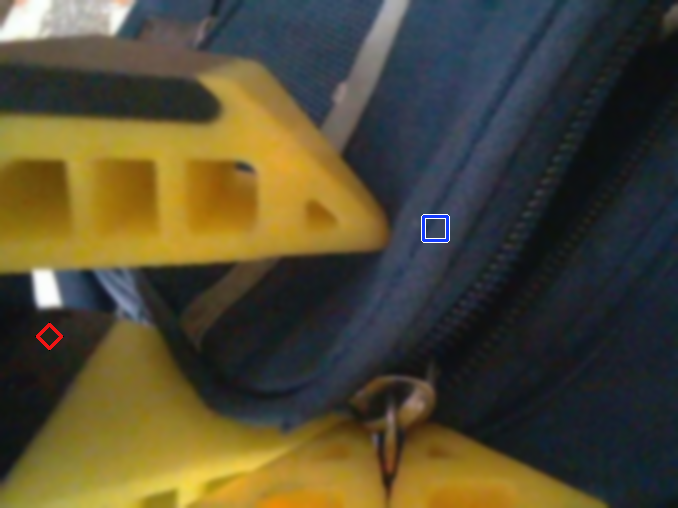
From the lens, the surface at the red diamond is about 12.8 centimeters away.
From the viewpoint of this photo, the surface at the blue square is 7.7 centimeters away.
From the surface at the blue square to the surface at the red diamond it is 9.3 centimeters.
